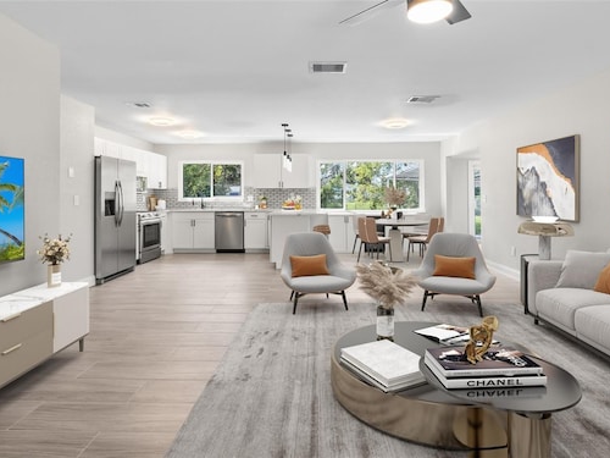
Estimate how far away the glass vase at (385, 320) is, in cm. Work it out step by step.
Endpoints: (382, 305), (382, 339)
Physical span ≈ 21.6 cm
Span in pixels = 339 − 305 = 34 px
Focal length ≈ 420 px
Distance from the camera = focal length × physical span ÷ span in pixels = 420 × 21.6 ÷ 34 = 266.8 cm
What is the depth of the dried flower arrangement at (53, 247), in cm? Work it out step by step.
Endpoints: (38, 251), (70, 251)
Physical span ≈ 24.9 cm
Span in pixels = 70 − 38 = 32 px
Distance from the camera = focal length × physical span ÷ span in pixels = 420 × 24.9 ÷ 32 = 326.8 cm
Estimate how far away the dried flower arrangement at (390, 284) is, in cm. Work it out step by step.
Endpoints: (358, 282), (417, 282)
Physical span ≈ 35.9 cm
Span in pixels = 417 − 358 = 59 px
Distance from the camera = focal length × physical span ÷ span in pixels = 420 × 35.9 ÷ 59 = 255.6 cm
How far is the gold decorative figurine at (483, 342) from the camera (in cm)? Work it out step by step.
Endpoints: (487, 316), (473, 364)
Physical span ≈ 23.7 cm
Span in pixels = √((487 − 473)² + (364 − 316)²) = 50 px
Distance from the camera = focal length × physical span ÷ span in pixels = 420 × 23.7 ÷ 50 = 199.1 cm
